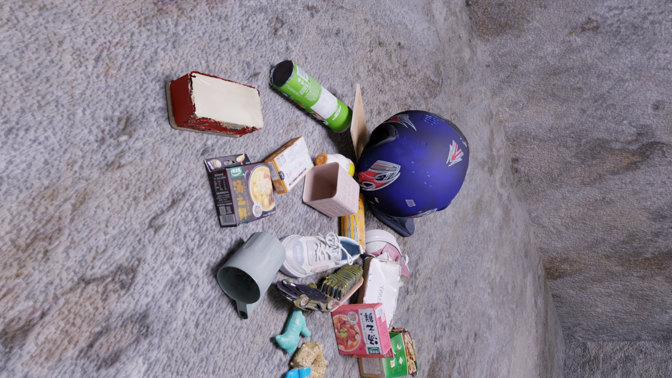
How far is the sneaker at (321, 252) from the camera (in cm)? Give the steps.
Opposite edges: (285, 256), (363, 251)
True size across the line of sight ≈ 16.6 cm
Apparent size = √((363 - 285)² + (256 - 251)²) = 78 px
Focal length ≈ 480 px
Distance from the camera = focal length × true size / apparent size = 480 × 16.6 / 78 = 102.2 cm
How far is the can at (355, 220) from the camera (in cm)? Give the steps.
Opposite edges: (360, 193), (362, 248)
True size across the line of sight ≈ 13.3 cm
Apparent size = √((362 - 360)² + (248 - 193)²) = 55 px
Distance from the camera = focal length × true size / apparent size = 480 × 13.3 / 55 = 116.1 cm
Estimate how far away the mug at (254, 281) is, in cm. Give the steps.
Opposite edges: (274, 236), (230, 298)
True size across the line of sight ≈ 13.4 cm
Apparent size = √((274 - 230)² + (298 - 236)²) = 76 px
Distance from the camera = focal length × true size / apparent size = 480 × 13.4 / 76 = 84.6 cm
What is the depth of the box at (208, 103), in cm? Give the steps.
Opposite edges: (166, 98), (262, 111)
True size across the line of sight ≈ 17.0 cm
Apparent size = √((262 - 166)² + (111 - 98)²) = 97 px
Distance from the camera = focal length × true size / apparent size = 480 × 17.0 / 97 = 84.1 cm
